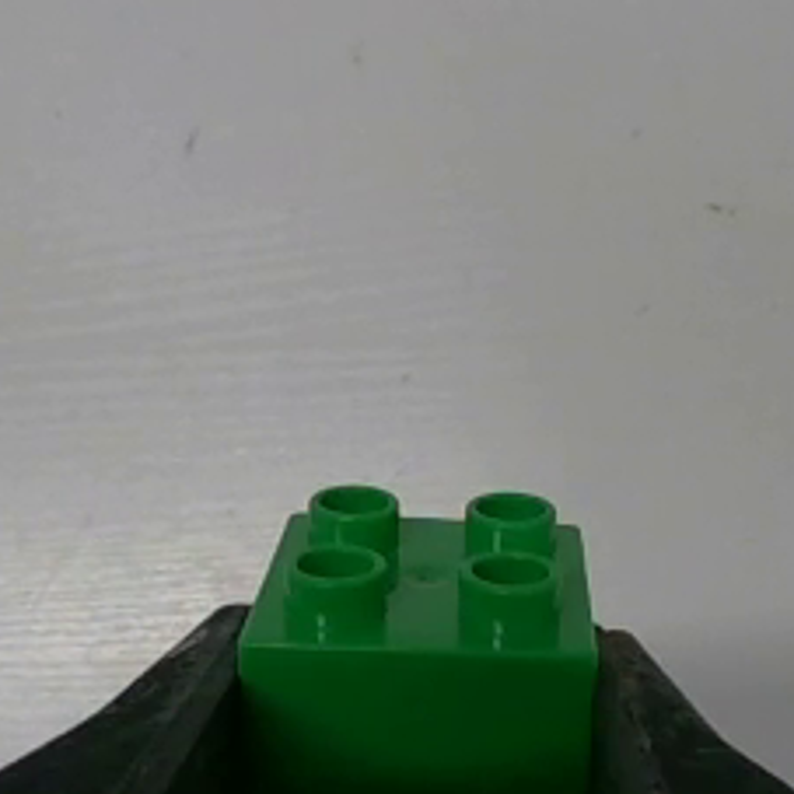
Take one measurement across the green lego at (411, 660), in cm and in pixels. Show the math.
Physical span ~ 3.2 cm
Edge pixels: (239, 652), (595, 669)
Span in pixels = sqrt((595 - 239)**2 + (669 - 652)**2) = 356 px
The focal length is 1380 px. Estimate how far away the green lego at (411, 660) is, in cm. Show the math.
Distance = focal length * physical span / span in pixels = 1380 * 3.2 / 356 = 12.4 cm
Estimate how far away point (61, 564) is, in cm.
35.6
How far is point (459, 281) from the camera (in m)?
0.36
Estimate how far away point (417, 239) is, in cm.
36.6
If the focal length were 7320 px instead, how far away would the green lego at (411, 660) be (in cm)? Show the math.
Distance = focal length * physical span / span in pixels = 7320 * 3.2 / 356 = 65.8 cm
